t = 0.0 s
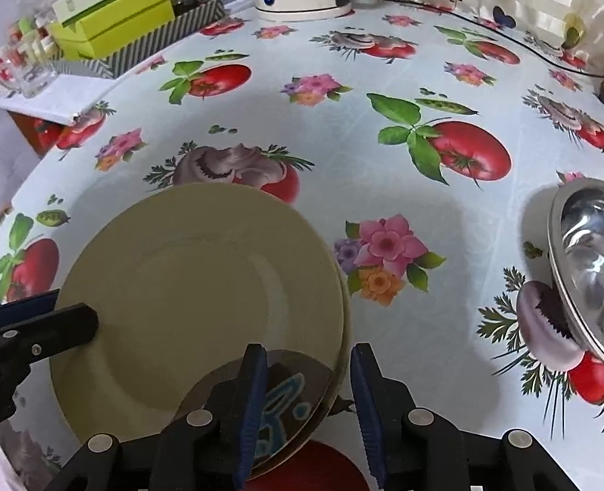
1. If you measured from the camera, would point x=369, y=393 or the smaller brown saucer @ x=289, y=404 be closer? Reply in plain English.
It's point x=369, y=393.
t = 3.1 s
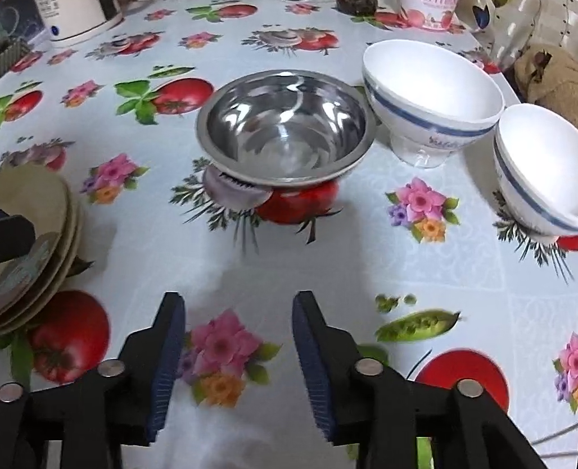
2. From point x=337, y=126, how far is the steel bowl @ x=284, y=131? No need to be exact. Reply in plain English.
About 46 millimeters apart.
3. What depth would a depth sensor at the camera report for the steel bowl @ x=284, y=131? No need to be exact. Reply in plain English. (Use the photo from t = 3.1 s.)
Close to 278 millimeters.
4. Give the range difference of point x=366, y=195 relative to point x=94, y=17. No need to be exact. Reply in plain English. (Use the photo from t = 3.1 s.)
-177 millimeters.
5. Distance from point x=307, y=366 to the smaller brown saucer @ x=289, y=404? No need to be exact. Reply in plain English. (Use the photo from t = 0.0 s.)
Roughly 16 millimeters.
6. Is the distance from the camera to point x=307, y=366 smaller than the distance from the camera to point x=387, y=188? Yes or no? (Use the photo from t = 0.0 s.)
Yes
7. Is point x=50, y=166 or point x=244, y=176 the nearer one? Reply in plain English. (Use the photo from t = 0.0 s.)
It looks like point x=244, y=176 is nearer.
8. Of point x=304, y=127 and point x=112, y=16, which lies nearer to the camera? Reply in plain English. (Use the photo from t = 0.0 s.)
Closer: point x=304, y=127
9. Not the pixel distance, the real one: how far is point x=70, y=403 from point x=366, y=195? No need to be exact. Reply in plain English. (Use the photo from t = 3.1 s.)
About 223 millimeters.
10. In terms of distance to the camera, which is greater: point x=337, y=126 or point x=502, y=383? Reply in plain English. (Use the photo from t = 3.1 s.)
That's point x=337, y=126.
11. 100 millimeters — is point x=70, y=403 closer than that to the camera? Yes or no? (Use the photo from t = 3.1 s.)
Yes
